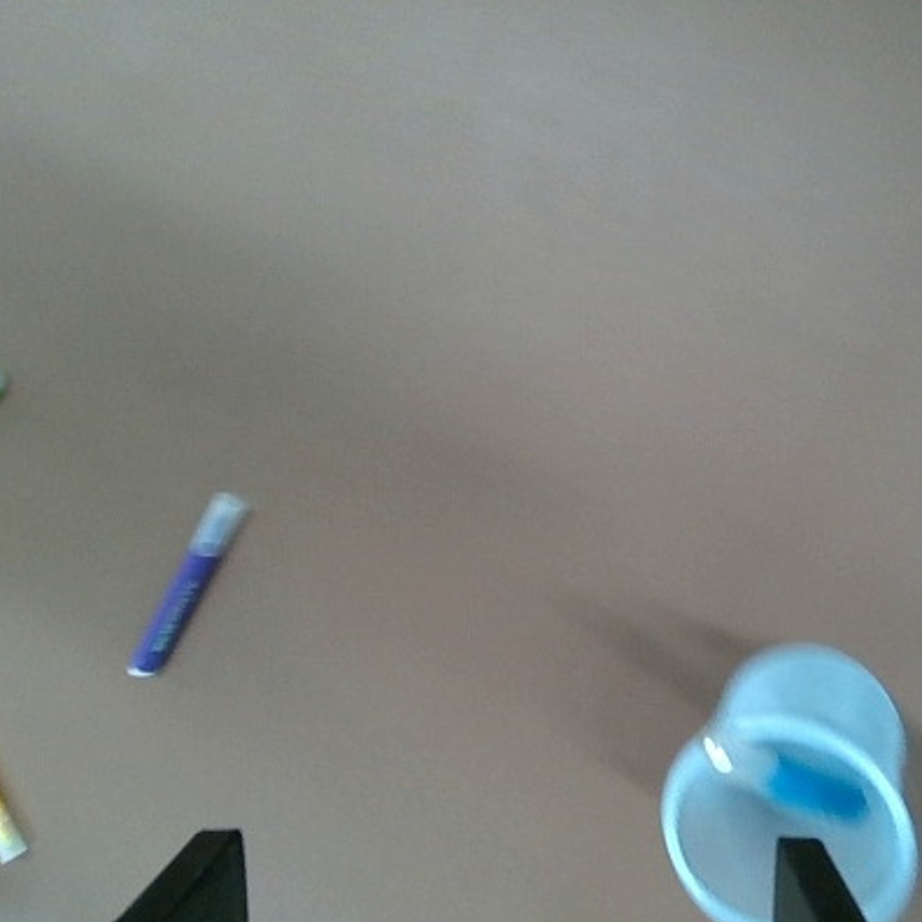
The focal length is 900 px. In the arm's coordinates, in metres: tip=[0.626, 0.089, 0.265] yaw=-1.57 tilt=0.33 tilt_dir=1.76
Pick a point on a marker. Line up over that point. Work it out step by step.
Marker: at (229, 508)
Spot straight below the gripper: (735, 562)
Offset right in the image ≈ -0.279 m
Offset up in the image ≈ 0.013 m
Image right, in the arm's axes = (cos(yaw), sin(yaw)) = (cos(-1.57), sin(-1.57)) = (0.001, -1.000)
Image up, in the arm's axes = (-sin(yaw), cos(yaw)) = (1.000, 0.001)
Move = offset right · image right + offset up · image up = -0.279 · (0.001, -1.000) + 0.013 · (1.000, 0.001) = (0.013, 0.279) m
Goal = tip + move = (0.626, 0.089) + (0.013, 0.279) = (0.639, 0.368) m
Distance to move = √(0.013² + 0.279²) = 0.279 m
Lined up to begin with (within 0.02 m)? 0.279 ≥ 0.02, so no
